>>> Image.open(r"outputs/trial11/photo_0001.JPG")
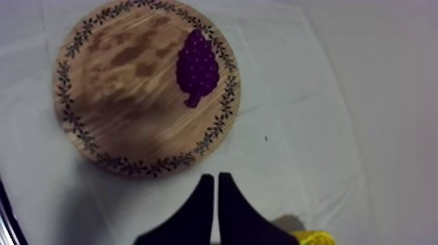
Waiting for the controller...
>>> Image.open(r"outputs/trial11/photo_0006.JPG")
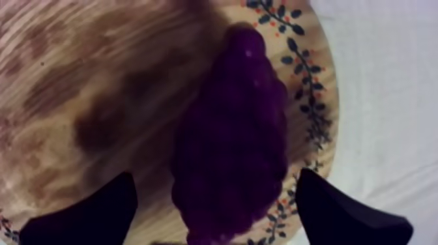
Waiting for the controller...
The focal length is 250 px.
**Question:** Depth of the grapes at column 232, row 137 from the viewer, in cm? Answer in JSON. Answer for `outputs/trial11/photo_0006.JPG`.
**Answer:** {"result_cm": 11.2}

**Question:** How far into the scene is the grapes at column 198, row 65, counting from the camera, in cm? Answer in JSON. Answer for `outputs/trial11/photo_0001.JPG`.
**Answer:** {"result_cm": 36.3}

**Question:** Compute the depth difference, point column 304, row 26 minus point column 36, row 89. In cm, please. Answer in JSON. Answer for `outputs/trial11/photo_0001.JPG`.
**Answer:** {"result_cm": 24.0}

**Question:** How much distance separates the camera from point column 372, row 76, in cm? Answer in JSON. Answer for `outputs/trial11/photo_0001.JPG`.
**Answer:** {"result_cm": 49.6}

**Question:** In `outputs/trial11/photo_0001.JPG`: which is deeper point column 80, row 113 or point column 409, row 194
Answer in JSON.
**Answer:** {"result": "point column 409, row 194"}

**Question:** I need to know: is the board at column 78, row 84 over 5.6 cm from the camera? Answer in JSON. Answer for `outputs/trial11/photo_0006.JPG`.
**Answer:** {"result": true}

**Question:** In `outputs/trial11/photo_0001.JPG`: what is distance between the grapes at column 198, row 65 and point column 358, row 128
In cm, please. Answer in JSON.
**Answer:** {"result_cm": 41.0}

